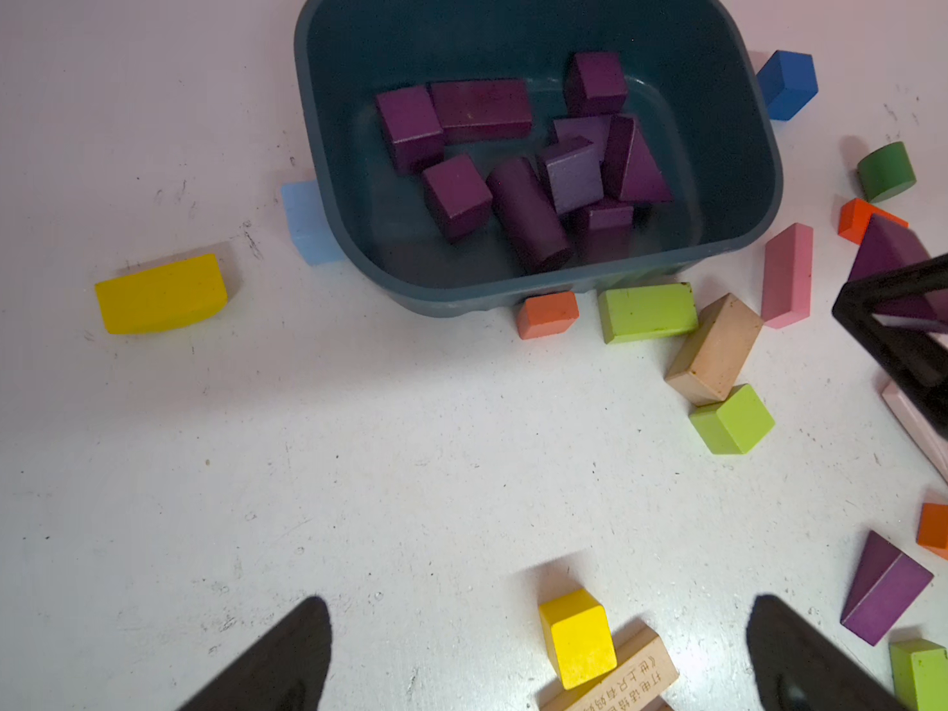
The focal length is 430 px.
Which direction, right or left, would a robot push the yellow cube at <577, 635> to get it to the purple brick at <405, 108>?
left
Does the yellow cube at <577, 635> measure less than 2 cm in width?
no
With respect to the purple bar at <521, 204>, does the yellow cube at <577, 635> appear down or up in the frame?
down
Up or down in the image: which way must the yellow cube at <577, 635> move to reach the purple brick at <405, 108>?
up
